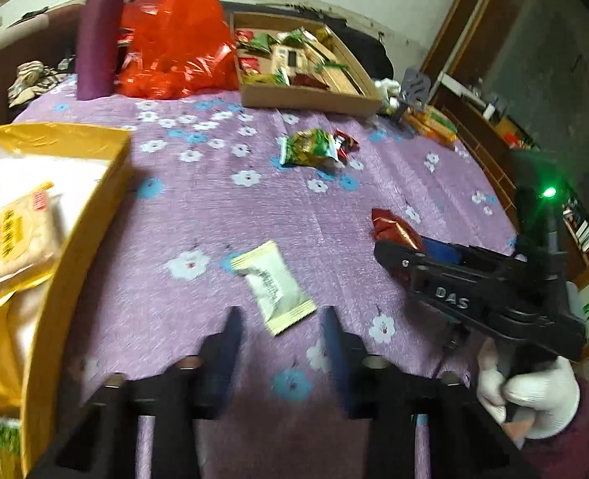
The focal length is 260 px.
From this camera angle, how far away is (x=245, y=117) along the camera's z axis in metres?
0.283

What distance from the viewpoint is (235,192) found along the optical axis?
21.1 centimetres

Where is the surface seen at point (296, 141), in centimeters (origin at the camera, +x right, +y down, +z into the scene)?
(0.3, -9.7, 24.6)

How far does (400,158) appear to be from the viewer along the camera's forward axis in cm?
33.2

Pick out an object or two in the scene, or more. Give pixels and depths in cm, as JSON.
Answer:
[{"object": "cream snack packet", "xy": [272, 285], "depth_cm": 15.1}, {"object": "yellow box", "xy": [88, 207], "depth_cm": 11.5}, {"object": "purple flowered tablecloth", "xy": [219, 205], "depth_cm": 19.8}]

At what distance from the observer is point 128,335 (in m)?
0.119

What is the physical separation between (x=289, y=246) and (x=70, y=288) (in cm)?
15.4

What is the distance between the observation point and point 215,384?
0.072 m

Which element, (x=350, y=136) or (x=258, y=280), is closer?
(x=258, y=280)

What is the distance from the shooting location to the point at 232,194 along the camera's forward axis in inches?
8.22

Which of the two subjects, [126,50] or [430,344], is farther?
[126,50]

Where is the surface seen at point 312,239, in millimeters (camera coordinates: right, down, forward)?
(15, 0, 206)

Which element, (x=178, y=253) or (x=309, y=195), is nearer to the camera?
(x=178, y=253)

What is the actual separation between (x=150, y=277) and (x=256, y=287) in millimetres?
69

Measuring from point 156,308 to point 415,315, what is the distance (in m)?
0.192

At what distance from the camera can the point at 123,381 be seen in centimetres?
6.3

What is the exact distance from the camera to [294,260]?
18.9cm

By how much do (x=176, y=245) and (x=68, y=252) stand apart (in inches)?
3.04
